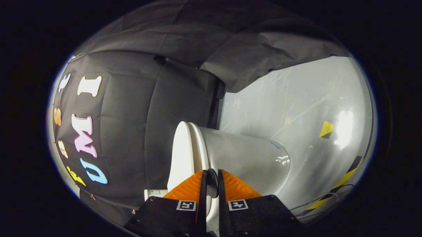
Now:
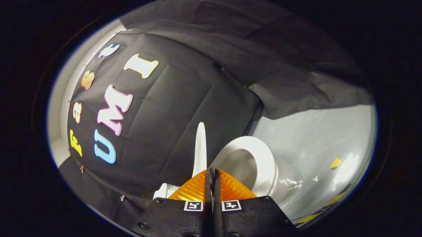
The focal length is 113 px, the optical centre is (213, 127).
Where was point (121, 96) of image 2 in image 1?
[83, 121]
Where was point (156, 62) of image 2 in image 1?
[99, 77]
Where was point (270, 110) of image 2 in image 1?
[230, 84]
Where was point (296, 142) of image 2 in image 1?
[268, 113]
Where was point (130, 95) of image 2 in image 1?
[89, 117]
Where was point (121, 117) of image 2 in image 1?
[90, 140]
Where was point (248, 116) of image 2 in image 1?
[209, 97]
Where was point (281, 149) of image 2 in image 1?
[253, 123]
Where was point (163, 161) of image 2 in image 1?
[142, 168]
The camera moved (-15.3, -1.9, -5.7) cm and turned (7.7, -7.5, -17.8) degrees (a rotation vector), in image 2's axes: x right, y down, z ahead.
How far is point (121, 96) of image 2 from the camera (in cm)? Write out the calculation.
Same point in image 1: (83, 121)
Lens distortion: too large to triangulate
Estimated depth ≈ 57.0 cm
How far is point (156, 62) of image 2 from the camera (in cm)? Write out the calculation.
Same point in image 1: (99, 77)
Lens distortion: too large to triangulate
Estimated depth ≈ 57.9 cm
